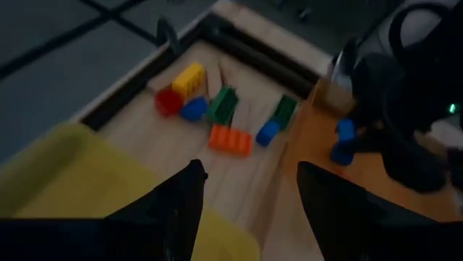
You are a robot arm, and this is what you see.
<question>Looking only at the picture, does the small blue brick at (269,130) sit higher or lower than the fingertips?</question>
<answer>higher</answer>
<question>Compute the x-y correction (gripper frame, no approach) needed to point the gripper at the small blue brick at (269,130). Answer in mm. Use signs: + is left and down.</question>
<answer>[-46, 68]</answer>
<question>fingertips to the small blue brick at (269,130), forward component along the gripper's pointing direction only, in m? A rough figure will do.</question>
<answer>0.25</answer>
